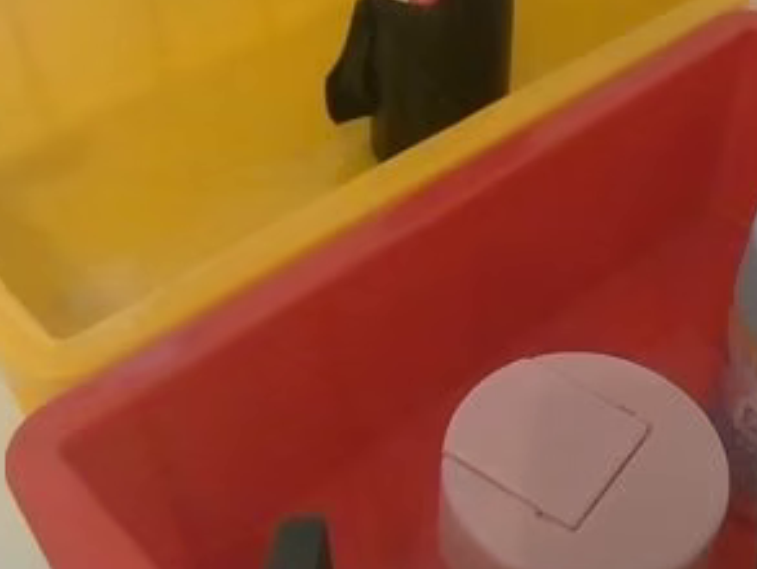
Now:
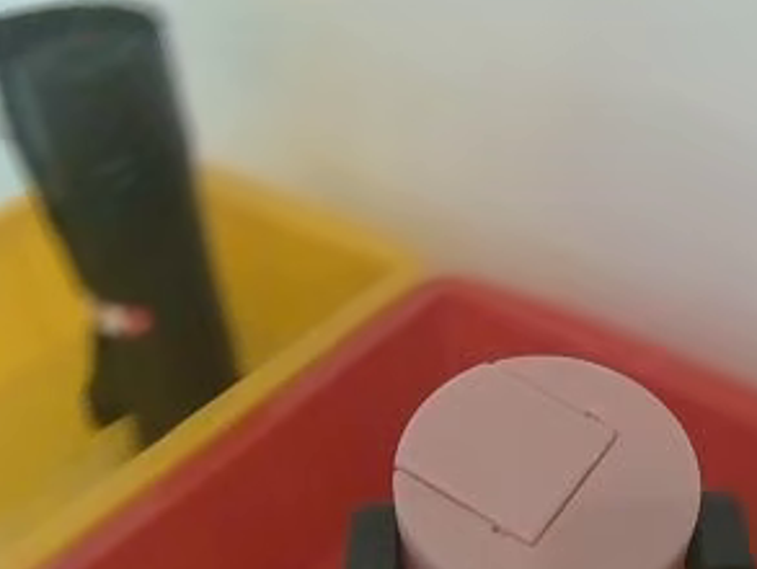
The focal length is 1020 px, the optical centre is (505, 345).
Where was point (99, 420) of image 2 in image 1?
[336, 115]
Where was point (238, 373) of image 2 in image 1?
[503, 89]
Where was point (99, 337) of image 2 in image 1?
[358, 17]
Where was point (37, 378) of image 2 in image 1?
[251, 63]
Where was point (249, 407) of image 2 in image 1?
[544, 109]
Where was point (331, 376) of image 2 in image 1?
[635, 94]
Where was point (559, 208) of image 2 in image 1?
out of view
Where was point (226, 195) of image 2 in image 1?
out of view
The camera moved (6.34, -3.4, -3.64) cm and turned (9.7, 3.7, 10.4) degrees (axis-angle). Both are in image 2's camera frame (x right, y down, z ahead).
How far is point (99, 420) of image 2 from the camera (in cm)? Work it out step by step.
Match in image 1: (336, 115)
Lens distortion: small
With the camera's turn undone = (336, 115) rotated by (-9.7, -3.7, -10.4) degrees = (249, 328)
Disparity in x = 249 - 99 = 150 px
Pixels from centre = 249 - 505 = -256 px
Depth = (focal length * move right - pixels from centre * move ahead) / disparity = (1020 * 6.34 - (-256) * (-3.64)) / 150 = (6466.8 - 931.84) / 150 = 5534.96 / 150 = 36.9 cm
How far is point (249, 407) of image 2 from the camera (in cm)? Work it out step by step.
Match in image 1: (544, 109)
Lens distortion: small
With the camera's turn undone = (544, 109) rotated by (-9.7, -3.7, -10.4) degrees = (451, 288)
Disparity in x = 451 - 249 = 202 px
Pixels from centre = 451 - 505 = -54 px
Depth = (focal length * move right - pixels from centre * move ahead) / disparity = (1020 * 6.34 - (-54) * (-3.64)) / 202 = (6466.8 - 196.56) / 202 = 6270.24 / 202 = 31.0 cm
